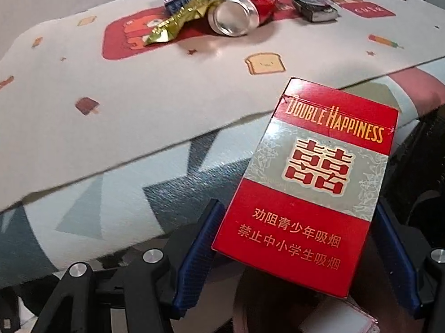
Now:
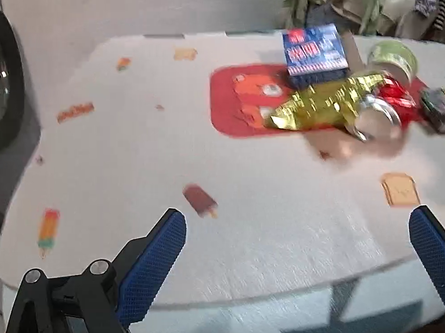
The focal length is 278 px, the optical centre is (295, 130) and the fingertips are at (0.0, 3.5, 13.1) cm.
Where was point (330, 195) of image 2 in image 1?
[195, 77]
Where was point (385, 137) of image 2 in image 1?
[247, 27]
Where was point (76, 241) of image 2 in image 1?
out of view
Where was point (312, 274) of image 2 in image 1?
[174, 135]
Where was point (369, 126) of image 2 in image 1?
[229, 20]
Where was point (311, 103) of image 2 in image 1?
[178, 15]
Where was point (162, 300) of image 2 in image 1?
[54, 183]
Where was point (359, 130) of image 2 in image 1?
[220, 25]
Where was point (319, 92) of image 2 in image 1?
[187, 7]
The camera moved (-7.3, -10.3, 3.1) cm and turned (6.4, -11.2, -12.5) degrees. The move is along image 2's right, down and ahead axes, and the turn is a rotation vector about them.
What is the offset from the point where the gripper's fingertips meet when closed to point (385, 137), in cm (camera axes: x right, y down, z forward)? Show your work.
Same point in image 1: (247, 27)
Lens distortion: too large to triangulate
Estimated depth ≈ 30.7 cm
Right of the camera ≈ 10.4 cm
Down from the camera ≈ 0.9 cm
From the fingertips = (right, down, depth) − fingertips = (10.4, 0.9, 30.7) − (0.0, 3.5, 13.1) = (10.4, -2.6, 17.6) cm
Is that point where the fingertips would close? no
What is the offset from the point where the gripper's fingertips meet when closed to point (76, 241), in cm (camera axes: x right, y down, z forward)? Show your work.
Same point in image 1: out of view, so can't triangulate
Estimated depth ≈ 17.4 cm
Right of the camera ≈ -19.5 cm
Down from the camera ≈ 10.0 cm
From the fingertips = (right, down, depth) − fingertips = (-19.5, 10.0, 17.4) − (0.0, 3.5, 13.1) = (-19.5, 6.5, 4.3) cm
Is that point where the fingertips would close? no
